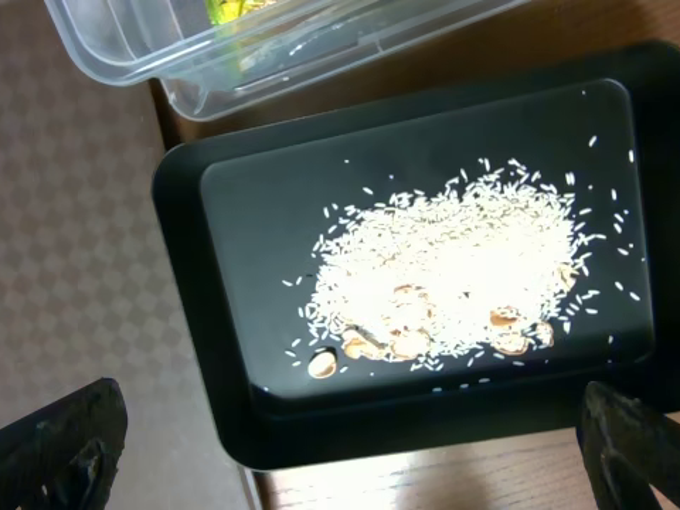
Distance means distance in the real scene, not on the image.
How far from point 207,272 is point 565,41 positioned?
23.7cm

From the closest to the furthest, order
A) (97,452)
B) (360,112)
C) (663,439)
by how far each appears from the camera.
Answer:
(663,439), (97,452), (360,112)

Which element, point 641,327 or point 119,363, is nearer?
point 641,327

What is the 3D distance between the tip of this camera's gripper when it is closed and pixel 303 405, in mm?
210

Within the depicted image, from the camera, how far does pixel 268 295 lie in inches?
11.09

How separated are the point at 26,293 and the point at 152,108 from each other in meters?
0.147

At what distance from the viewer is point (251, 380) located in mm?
294

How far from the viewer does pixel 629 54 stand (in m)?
0.214

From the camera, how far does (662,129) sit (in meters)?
0.232

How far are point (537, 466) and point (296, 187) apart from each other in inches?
9.16

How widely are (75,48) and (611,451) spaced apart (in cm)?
20.2

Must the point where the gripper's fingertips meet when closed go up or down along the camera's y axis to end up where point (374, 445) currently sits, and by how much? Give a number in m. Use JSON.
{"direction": "down", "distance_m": 0.077}

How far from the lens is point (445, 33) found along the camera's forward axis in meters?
0.246

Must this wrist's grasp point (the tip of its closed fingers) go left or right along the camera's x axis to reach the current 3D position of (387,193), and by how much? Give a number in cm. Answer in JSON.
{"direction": "right", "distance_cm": 2.6}

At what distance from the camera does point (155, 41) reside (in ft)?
0.832

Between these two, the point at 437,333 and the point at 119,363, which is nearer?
the point at 437,333

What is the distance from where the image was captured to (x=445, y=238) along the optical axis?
0.864 feet

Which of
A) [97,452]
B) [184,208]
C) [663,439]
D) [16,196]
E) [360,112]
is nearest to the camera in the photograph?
[663,439]

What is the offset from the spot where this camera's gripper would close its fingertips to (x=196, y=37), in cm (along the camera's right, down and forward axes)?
(-5.2, -11.2, 6.8)

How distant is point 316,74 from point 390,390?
7.59 inches

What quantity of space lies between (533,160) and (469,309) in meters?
0.092

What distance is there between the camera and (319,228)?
27.1 centimetres

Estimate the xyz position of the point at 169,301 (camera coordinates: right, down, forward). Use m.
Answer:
(-0.107, 0.029, 0.288)

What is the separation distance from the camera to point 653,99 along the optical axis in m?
0.232

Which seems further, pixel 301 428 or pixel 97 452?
pixel 301 428

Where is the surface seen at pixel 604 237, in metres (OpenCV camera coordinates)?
(0.150, -0.010, 0.258)

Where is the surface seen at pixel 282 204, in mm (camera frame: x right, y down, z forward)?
(-34, -30, 271)
